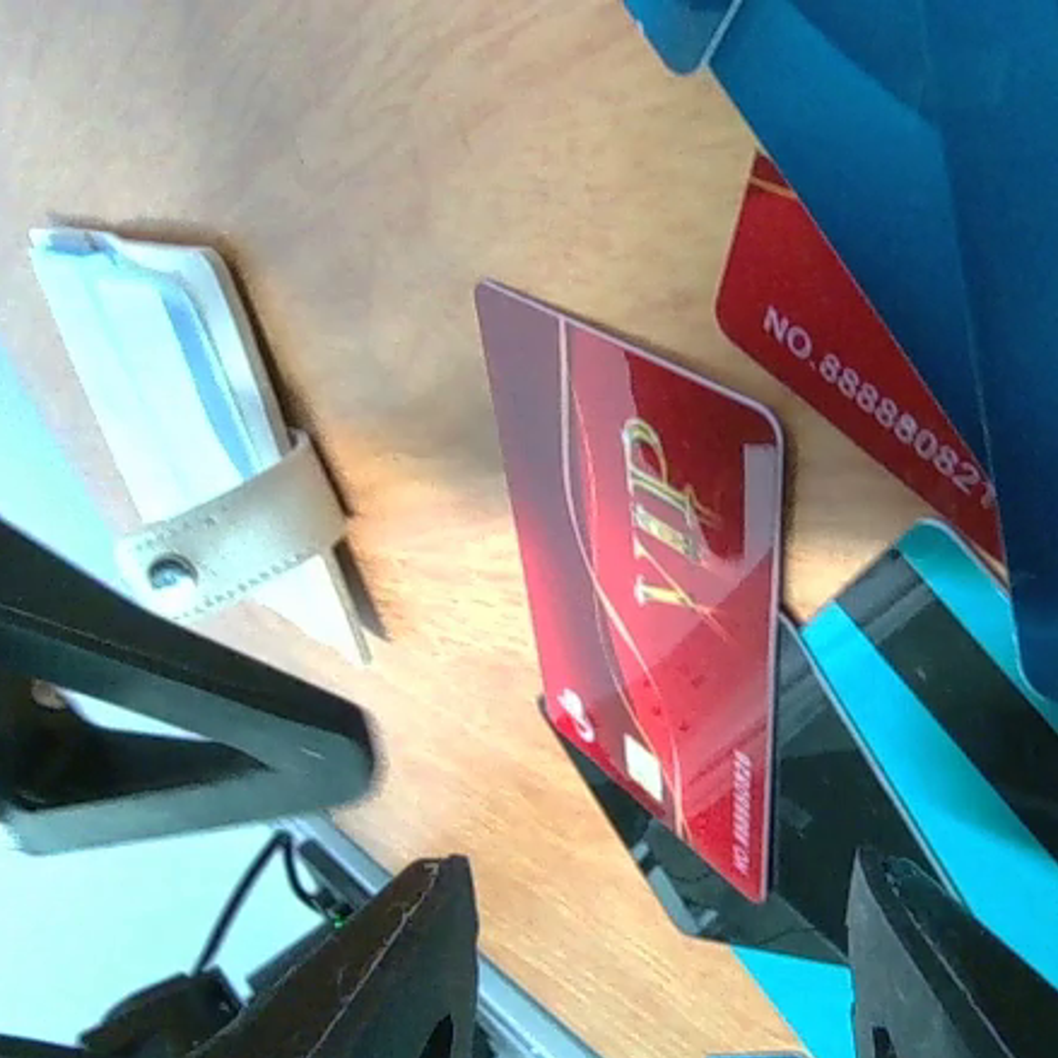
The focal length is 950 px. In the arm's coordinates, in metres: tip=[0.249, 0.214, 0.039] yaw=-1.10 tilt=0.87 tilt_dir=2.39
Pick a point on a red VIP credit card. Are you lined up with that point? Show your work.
Red VIP credit card: at (644, 471)
Going straight down, the gripper lands at: (851, 750)
Gap right in the image ≈ -0.035 m
Gap up in the image ≈ 0.022 m
Image right, in the arm's axes = (cos(yaw), sin(yaw)) = (cos(-1.10), sin(-1.10)) = (0.454, -0.891)
Image up, in the arm's axes = (-sin(yaw), cos(yaw)) = (0.891, 0.454)
Move = gap right * image right + gap up * image up = -0.035 * (0.454, -0.891) + 0.022 * (0.891, 0.454) = (0.004, 0.041) m
New position = tip + move = (0.249, 0.214) + (0.004, 0.041) = (0.253, 0.255) m
Length of the move = sqrt(0.004^2 + 0.041^2) = 0.041 m
Lined up (within 0.02 m)? 0.041 >= 0.02, so no
